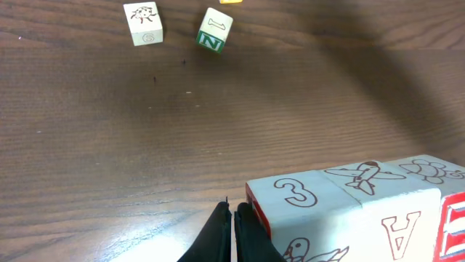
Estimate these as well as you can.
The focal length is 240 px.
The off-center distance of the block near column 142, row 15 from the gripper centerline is 89 mm to the left.
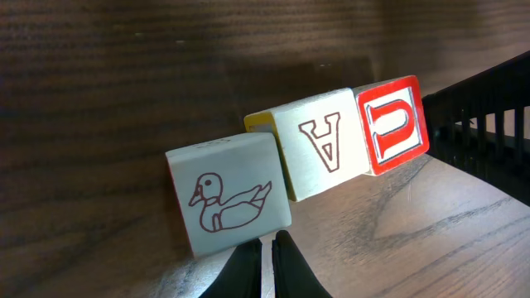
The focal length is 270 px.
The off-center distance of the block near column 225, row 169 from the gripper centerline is 10 mm to the left.
